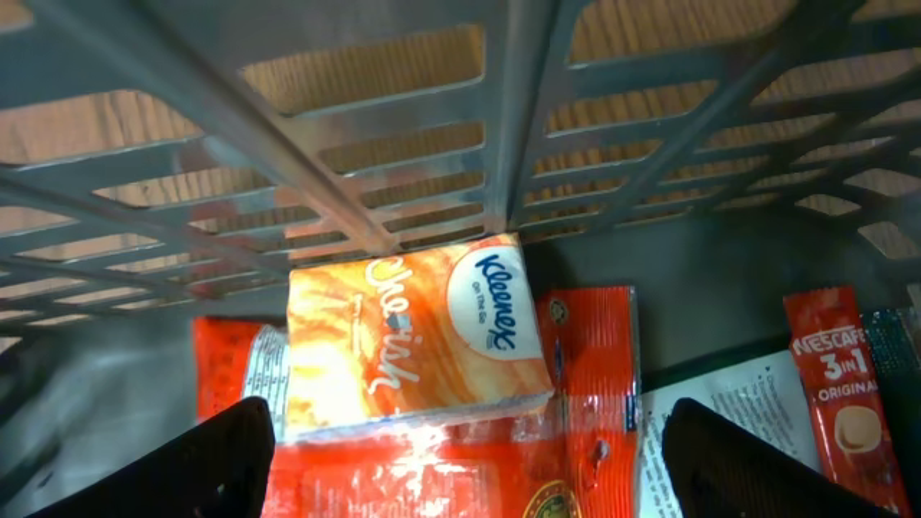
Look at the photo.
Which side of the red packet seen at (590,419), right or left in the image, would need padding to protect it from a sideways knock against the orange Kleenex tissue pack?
Left.
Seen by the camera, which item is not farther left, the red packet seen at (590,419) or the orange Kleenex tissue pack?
The red packet.
